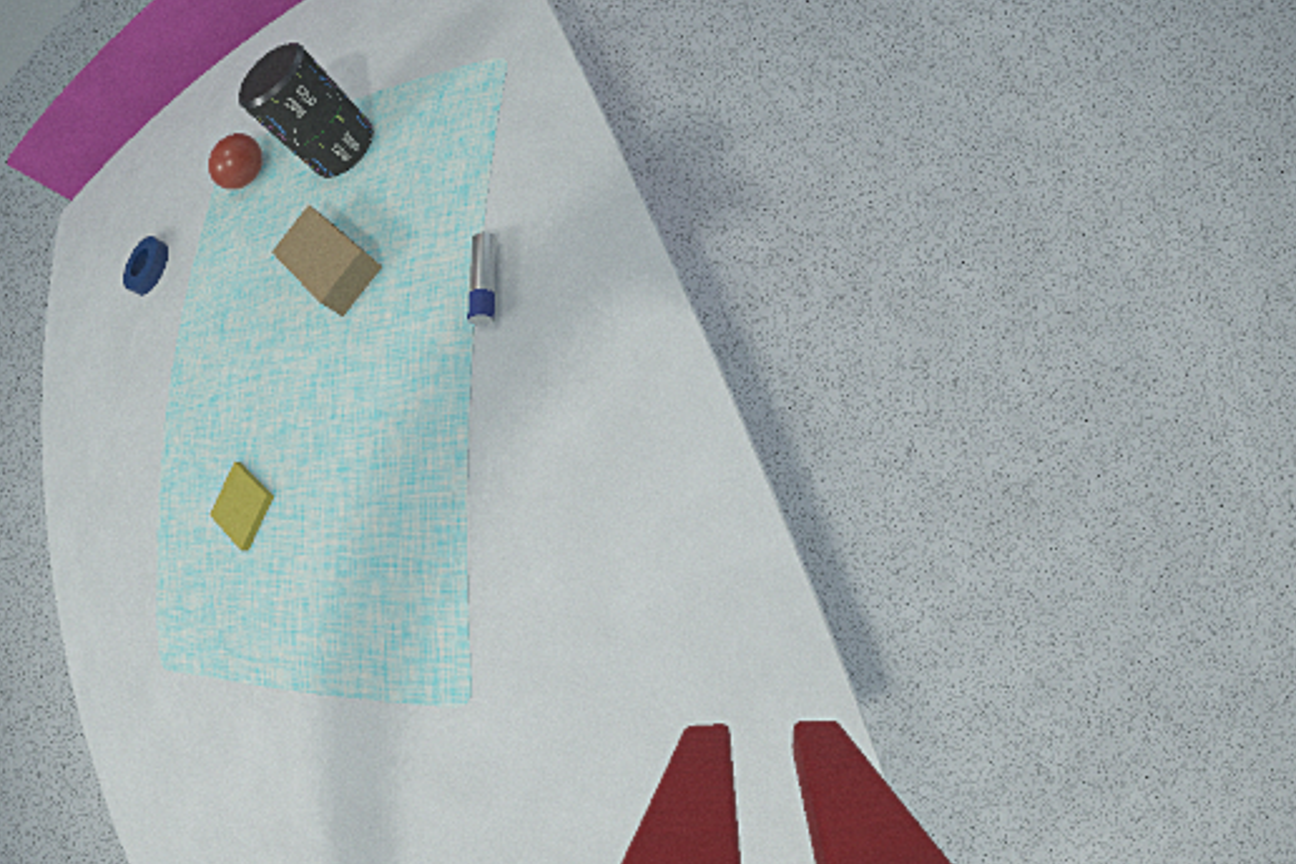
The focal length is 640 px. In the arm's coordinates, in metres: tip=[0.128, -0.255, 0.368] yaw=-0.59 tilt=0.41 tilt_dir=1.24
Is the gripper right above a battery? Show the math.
Battery: pixel (483, 280)
Going straight down, the gripper lands at: (767, 615)
Offset right in the picture: about -0.182 m
Offset up in the picture: about 0.221 m
Picture right, in the arm's axes = (cos(yaw), sin(yaw)) = (cos(-0.59), sin(-0.59)) = (0.831, -0.556)
Picture up, in the arm's axes = (-sin(yaw), cos(yaw)) = (0.556, 0.831)
Move = offset right * picture right + offset up * picture up = -0.182 * (0.831, -0.556) + 0.221 * (0.556, 0.831) = (-0.028, 0.285) m
Goal = tip + move = (0.128, -0.255) + (-0.028, 0.285) = (0.100, 0.030) m
Length of the move = sqrt((-0.028)^2 + 0.285^2) = 0.286 m
Lined up (within 0.02 m)? 0.286 >= 0.02, so no
